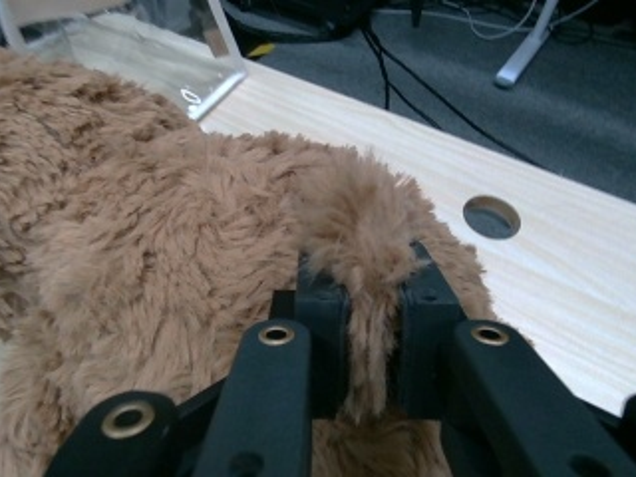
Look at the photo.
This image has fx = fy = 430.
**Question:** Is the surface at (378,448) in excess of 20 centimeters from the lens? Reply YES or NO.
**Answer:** NO

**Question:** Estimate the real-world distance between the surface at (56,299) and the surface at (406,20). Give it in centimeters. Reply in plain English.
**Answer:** The surface at (406,20) lies at a distance from the surface at (56,299) of about 205.4 centimeters.

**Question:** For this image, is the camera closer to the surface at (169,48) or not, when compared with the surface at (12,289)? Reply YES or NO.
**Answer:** NO

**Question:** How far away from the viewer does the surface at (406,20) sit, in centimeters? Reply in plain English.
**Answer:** The surface at (406,20) has a depth from the camera of 188.1 centimeters.

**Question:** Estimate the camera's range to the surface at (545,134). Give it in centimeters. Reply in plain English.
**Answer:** Along the camera's viewing axis, the surface at (545,134) is 144.9 centimeters out.

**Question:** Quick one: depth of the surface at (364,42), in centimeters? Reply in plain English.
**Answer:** From the lens, the surface at (364,42) is about 176.0 centimeters away.

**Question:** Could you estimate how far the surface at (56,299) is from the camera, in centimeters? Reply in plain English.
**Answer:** The surface at (56,299) has a depth from the camera of 13.4 centimeters.

